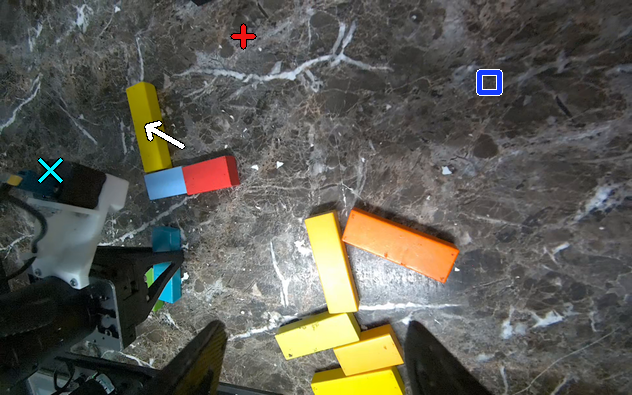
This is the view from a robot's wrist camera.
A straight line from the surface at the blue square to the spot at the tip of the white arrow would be 323 mm long.
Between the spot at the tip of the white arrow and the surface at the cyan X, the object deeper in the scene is the spot at the tip of the white arrow.
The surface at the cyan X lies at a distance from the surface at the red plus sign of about 194 mm.
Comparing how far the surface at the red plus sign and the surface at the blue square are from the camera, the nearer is the surface at the blue square.
